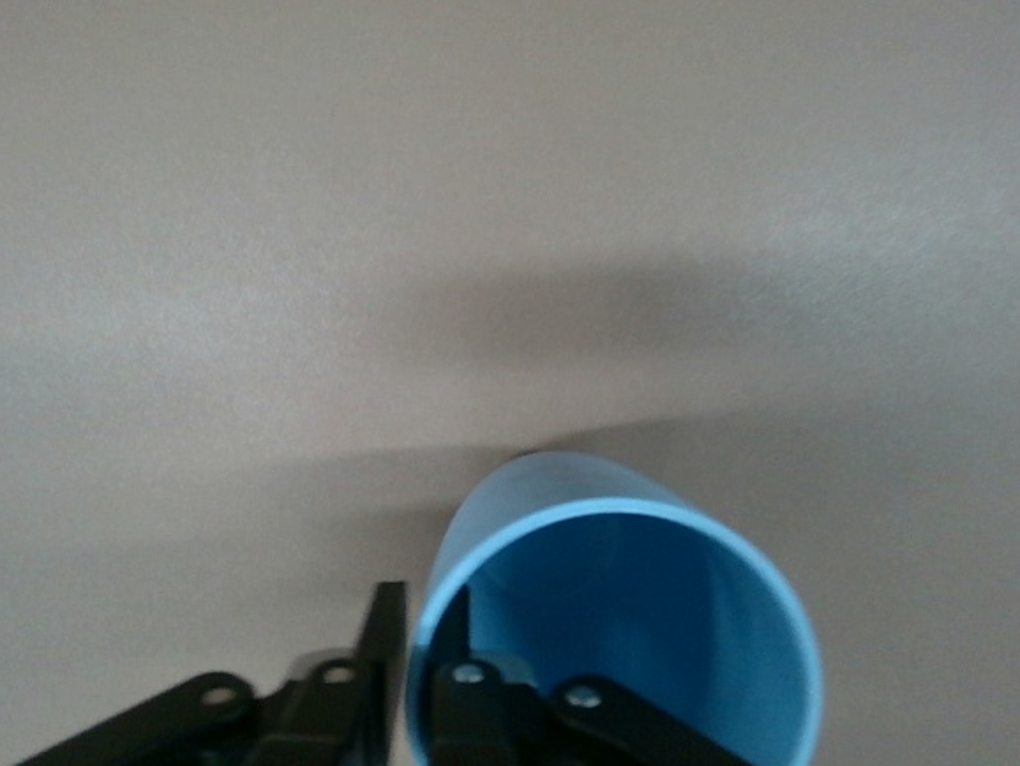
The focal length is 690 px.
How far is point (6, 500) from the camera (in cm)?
21.7
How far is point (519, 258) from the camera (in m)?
0.211
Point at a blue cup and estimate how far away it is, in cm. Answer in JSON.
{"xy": [593, 574], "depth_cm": 21.8}
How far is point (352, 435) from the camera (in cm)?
21.6
